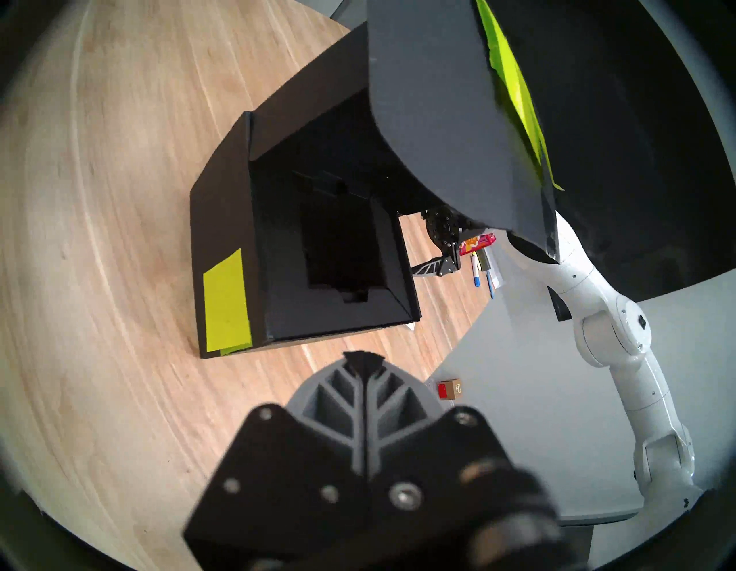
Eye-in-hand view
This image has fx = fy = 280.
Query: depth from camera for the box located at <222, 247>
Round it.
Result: about 25 centimeters
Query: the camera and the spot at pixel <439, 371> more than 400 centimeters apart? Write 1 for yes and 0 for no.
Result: 0
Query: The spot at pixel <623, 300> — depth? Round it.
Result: about 41 centimeters
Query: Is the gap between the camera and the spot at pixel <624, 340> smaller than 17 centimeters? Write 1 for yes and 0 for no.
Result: 0
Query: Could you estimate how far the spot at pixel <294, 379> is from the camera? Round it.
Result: about 37 centimeters
